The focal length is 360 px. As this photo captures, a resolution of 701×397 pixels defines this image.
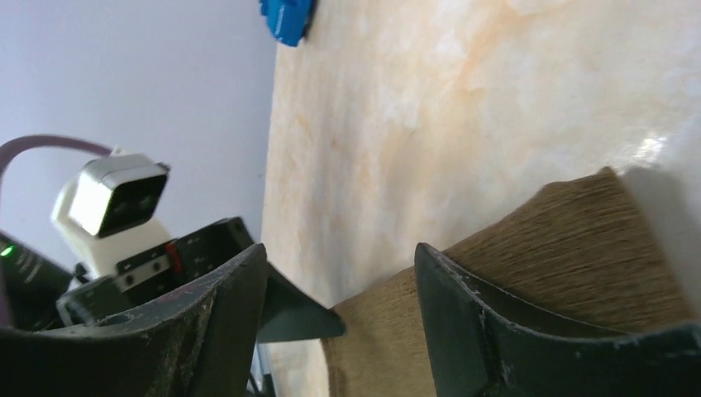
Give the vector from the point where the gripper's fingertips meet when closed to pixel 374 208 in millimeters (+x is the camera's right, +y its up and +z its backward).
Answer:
(18, 16, -65)

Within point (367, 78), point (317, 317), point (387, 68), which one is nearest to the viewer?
point (387, 68)

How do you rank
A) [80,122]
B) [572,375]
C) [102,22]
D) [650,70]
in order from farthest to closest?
1. [80,122]
2. [102,22]
3. [650,70]
4. [572,375]

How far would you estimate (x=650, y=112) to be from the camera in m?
0.08

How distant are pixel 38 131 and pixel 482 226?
56.1 cm

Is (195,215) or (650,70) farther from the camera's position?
(195,215)

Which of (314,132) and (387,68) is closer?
(387,68)

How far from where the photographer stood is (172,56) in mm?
462

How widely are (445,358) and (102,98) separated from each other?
1.739ft

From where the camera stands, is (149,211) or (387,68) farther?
(149,211)

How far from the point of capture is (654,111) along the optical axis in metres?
0.08

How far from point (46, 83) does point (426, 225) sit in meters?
0.51

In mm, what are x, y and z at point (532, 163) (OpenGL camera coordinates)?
(58, 12, -112)

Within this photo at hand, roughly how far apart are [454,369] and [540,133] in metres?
0.07

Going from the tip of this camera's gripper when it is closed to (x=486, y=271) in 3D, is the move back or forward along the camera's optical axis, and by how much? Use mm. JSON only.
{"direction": "back", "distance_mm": 37}

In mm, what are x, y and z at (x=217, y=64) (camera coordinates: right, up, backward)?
(-182, 186, -486)

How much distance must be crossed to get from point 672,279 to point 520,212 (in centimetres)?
3.5

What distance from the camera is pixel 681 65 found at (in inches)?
3.05

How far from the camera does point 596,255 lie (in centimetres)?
8.5

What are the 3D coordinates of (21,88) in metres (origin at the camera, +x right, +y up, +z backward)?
(-0.396, 0.135, -0.425)

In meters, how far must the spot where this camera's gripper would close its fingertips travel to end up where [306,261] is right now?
0.21

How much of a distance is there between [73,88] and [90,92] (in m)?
0.02

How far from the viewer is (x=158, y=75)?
0.47 meters

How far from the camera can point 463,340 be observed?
0.290ft

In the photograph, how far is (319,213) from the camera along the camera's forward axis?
0.31 m

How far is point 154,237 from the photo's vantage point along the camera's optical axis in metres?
0.23

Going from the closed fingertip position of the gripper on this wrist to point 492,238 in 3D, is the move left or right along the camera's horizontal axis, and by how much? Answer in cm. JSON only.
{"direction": "right", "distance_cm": 4.7}
